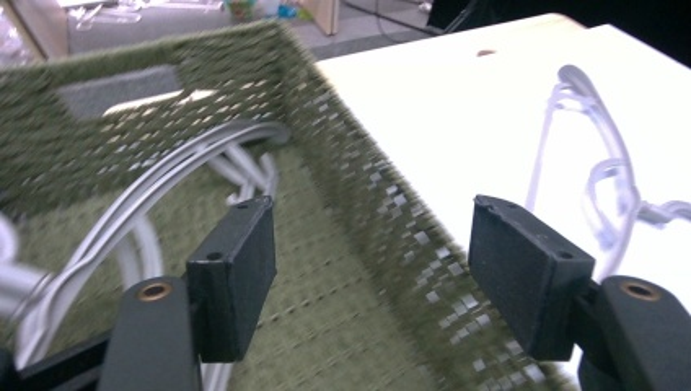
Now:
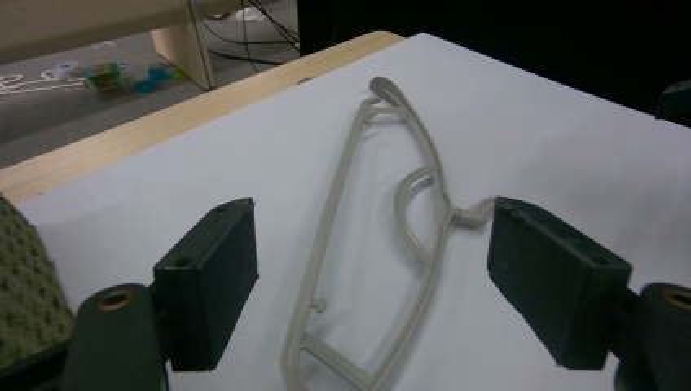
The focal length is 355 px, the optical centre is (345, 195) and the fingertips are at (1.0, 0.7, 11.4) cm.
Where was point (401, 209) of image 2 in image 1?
[594, 190]
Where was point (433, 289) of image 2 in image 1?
[619, 262]
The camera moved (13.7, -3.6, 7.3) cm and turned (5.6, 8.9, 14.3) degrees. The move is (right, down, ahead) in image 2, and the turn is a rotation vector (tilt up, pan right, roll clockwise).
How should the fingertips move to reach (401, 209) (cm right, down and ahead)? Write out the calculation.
In image 1: (594, 190)
Lens distortion: small
Corrected for the turn = (594, 190) rotated by (-5.6, -8.9, -14.3) degrees = (515, 174)
Disparity in x = 515 - 401 = 114 px
Pixels from centre = 515 - 345 = 170 px
Depth = (focal length * move right - pixels from centre * move ahead) / disparity = (355 * 13.7 - 170 * 7.3) / 114 = (4863.5 - 1241) / 114 = 3622.5 / 114 = 31.8 cm
Right of the camera = (x - centre x) * depth / focal length = (401 - 345) * 31.8 / 355 = 5.0 cm
Down from the camera = (y - centre y) * depth / focal length = (209 - 195) * 31.8 / 355 = 1.3 cm
From the fingertips = (right, down, depth) - fingertips = (5.0, 1.3, 31.8) - (1.0, 0.7, 11.4) = (4.0, 0.6, 20.4) cm
Between the fingers? no
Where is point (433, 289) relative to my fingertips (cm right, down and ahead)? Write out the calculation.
In image 1: (619, 262)
Lens distortion: small
Corrected for the turn = (619, 262) rotated by (-5.6, -8.9, -14.3) degrees = (554, 232)
Disparity in x = 554 - 433 = 121 px
Pixels from centre = 554 - 345 = 209 px
Depth = (focal length * move right - pixels from centre * move ahead) / disparity = (355 * 13.7 - 209 * 7.3) / 121 = (4863.5 - 1525.7) / 121 = 3337.8 / 121 = 27.6 cm
Right of the camera = (x - centre x) * depth / focal length = (433 - 345) * 27.6 / 355 = 6.8 cm
Down from the camera = (y - centre y) * depth / focal length = (289 - 195) * 27.6 / 355 = 7.3 cm
From the fingertips = (right, down, depth) - fingertips = (6.8, 7.3, 27.6) - (1.0, 0.7, 11.4) = (5.8, 6.6, 16.2) cm
Between the fingers? no
